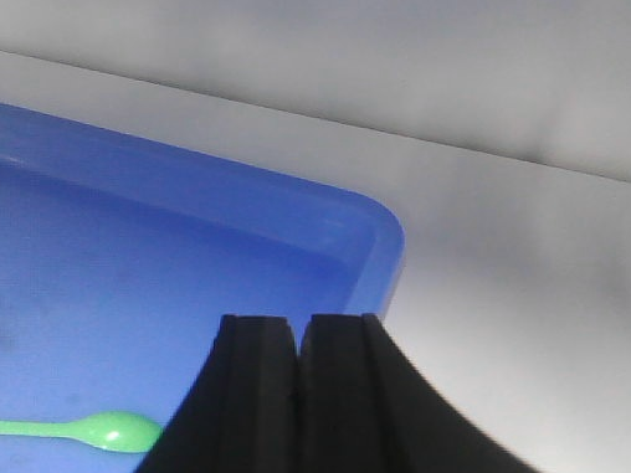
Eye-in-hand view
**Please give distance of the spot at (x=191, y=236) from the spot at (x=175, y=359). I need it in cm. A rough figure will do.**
9 centimeters

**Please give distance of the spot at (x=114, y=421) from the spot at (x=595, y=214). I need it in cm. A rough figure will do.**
30 centimeters

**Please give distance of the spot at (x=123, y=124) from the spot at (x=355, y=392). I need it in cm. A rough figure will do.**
39 centimeters

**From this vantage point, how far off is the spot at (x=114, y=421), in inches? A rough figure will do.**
10 inches

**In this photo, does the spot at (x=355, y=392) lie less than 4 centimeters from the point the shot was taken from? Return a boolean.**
false

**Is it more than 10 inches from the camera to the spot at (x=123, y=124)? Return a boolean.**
true

